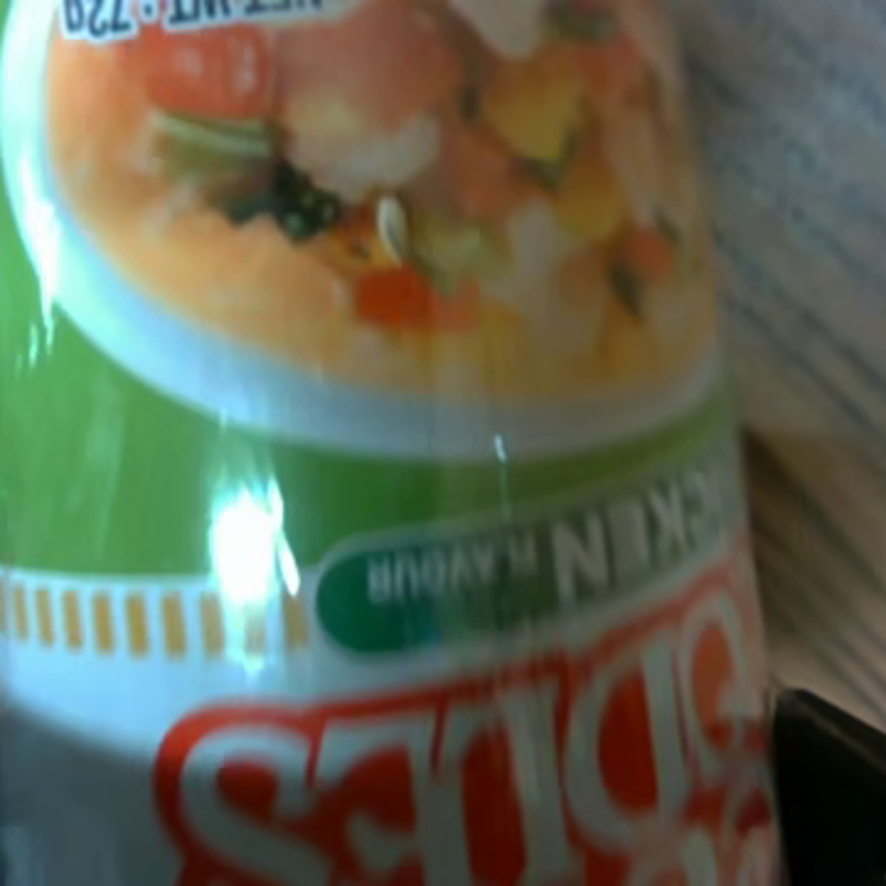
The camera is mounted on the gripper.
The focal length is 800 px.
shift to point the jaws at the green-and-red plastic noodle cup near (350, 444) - left by 0.3 cm, then up by 4.7 cm
